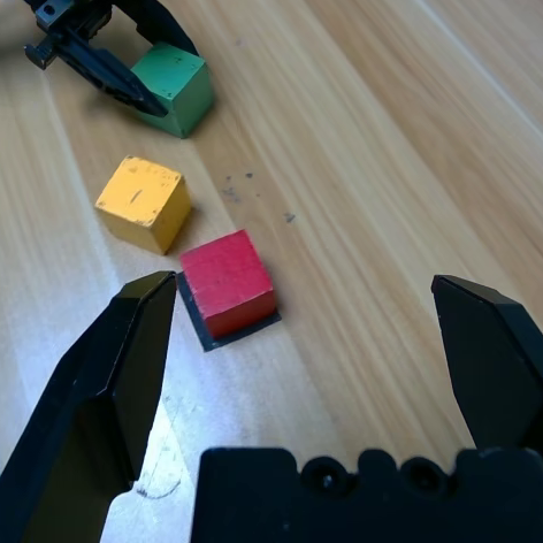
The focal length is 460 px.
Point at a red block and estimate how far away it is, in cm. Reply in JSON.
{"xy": [228, 278], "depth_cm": 24.1}
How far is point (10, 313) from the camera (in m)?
0.273
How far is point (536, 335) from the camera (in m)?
0.090
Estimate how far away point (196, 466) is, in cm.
23.6
